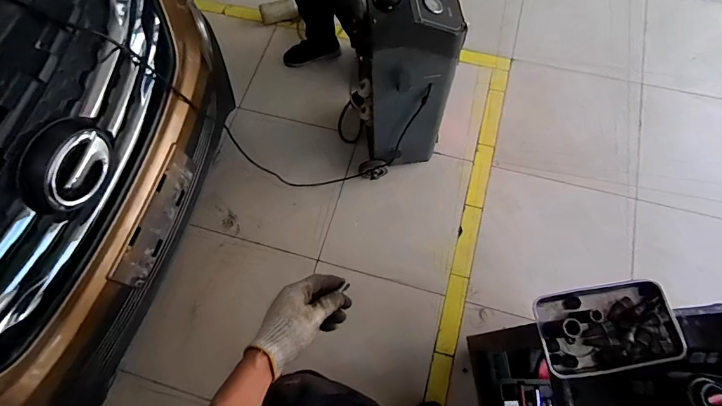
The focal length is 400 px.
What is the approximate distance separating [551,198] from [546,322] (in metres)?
1.169

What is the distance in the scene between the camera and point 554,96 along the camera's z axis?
1857mm

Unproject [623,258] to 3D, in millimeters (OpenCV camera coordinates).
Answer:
(1088, 230, 1654)

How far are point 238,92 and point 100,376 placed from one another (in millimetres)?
1256

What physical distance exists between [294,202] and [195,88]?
26.86 inches

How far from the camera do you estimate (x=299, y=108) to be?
198.7cm

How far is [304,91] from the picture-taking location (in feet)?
6.450

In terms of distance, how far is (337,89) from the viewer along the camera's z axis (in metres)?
1.968

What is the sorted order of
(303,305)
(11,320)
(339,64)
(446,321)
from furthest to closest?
(339,64) → (446,321) → (11,320) → (303,305)

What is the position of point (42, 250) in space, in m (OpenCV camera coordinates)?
(-0.605, 0.091, 0.760)

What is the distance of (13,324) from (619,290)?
1.115 meters

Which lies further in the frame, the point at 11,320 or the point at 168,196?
the point at 168,196

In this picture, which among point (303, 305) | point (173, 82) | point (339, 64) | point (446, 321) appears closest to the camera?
point (303, 305)

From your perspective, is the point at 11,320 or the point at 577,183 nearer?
the point at 11,320

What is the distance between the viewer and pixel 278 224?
1664mm

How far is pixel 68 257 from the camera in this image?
2.662ft

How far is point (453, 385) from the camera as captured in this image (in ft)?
4.583

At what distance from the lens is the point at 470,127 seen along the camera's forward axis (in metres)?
1.762

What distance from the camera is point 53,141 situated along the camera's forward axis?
76.4 cm

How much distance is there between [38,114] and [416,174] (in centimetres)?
120.6

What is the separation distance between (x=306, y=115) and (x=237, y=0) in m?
0.784

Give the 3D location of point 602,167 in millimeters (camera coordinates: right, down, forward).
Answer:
(1062, -155, 1758)

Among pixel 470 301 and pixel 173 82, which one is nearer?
pixel 173 82
